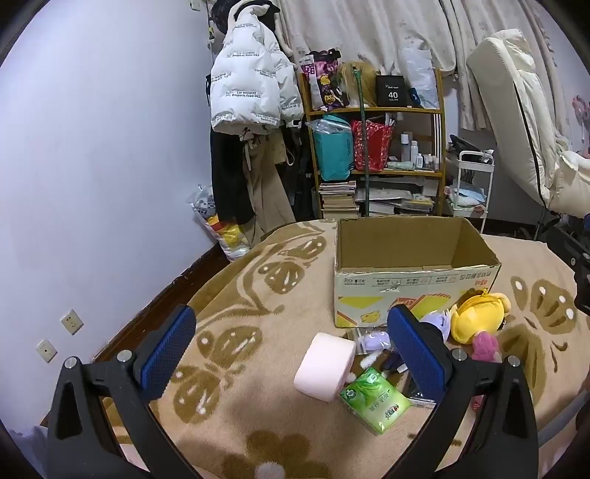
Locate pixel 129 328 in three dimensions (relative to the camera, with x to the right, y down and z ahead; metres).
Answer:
(-0.772, 0.415, 0.820)

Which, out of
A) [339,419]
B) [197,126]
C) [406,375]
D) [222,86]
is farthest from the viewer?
[197,126]

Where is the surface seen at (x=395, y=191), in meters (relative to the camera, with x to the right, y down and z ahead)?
(0.546, -0.261, 1.099)

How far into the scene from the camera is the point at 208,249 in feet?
4.283

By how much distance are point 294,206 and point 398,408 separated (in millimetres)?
1135

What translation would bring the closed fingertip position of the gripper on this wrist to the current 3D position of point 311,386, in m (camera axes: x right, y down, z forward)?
(0.022, 0.125, 0.082)

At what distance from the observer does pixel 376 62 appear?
87.5cm

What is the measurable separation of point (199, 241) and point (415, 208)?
1209 mm

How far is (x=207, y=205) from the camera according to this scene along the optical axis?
1.081m

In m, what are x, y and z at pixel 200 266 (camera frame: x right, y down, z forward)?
(-0.531, 0.146, 1.237)

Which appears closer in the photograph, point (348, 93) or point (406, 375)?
point (406, 375)

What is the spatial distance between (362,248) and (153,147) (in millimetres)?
1030

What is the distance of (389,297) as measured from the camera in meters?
0.258

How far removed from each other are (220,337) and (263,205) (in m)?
0.927

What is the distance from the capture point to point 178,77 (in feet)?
2.870

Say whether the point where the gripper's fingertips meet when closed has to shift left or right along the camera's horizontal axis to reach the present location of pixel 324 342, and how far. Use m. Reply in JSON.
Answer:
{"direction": "right", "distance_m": 0.037}

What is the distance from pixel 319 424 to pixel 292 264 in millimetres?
335

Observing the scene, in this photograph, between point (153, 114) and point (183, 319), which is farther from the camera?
point (153, 114)

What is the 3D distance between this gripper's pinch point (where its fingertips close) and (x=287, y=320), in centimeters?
23.7

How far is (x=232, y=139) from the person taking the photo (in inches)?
37.68

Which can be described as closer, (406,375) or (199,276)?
(406,375)

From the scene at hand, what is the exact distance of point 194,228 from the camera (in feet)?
3.868

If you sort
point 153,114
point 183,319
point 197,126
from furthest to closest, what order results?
point 197,126, point 153,114, point 183,319

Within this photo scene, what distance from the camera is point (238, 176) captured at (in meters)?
1.026

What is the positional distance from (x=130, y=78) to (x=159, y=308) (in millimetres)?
1146

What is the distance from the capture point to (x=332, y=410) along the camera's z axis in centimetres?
21.1

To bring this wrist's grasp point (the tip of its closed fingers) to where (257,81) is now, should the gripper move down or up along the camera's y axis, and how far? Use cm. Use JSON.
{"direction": "up", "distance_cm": 64.2}
